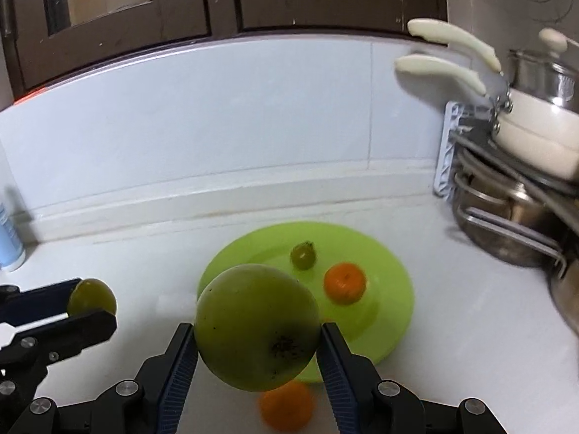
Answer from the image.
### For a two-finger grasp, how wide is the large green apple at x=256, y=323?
About 0.05 m, judging by the image.

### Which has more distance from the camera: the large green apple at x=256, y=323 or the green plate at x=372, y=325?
The green plate is the more distant one.

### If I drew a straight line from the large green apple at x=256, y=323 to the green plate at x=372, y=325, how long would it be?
Roughly 0.21 m.

